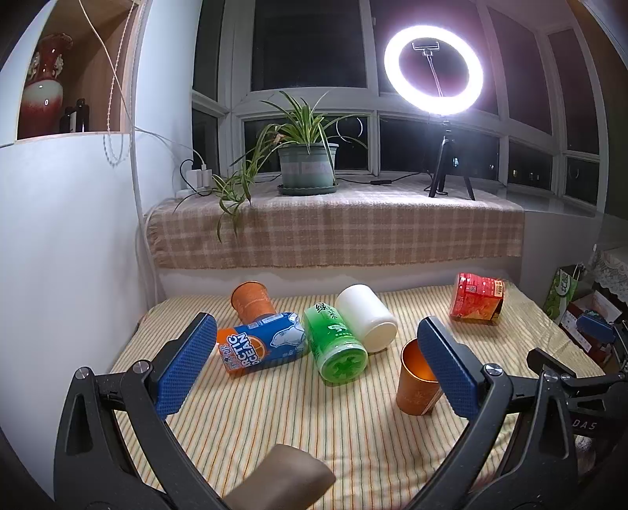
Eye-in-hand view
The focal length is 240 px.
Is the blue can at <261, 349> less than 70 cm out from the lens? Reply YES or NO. YES.
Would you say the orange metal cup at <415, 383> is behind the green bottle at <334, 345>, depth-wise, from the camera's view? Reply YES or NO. NO.
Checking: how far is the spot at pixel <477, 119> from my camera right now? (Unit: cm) About 103.2 cm.
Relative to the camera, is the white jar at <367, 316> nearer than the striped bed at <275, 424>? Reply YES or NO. NO.
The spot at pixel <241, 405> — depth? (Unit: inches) About 9.7 in.
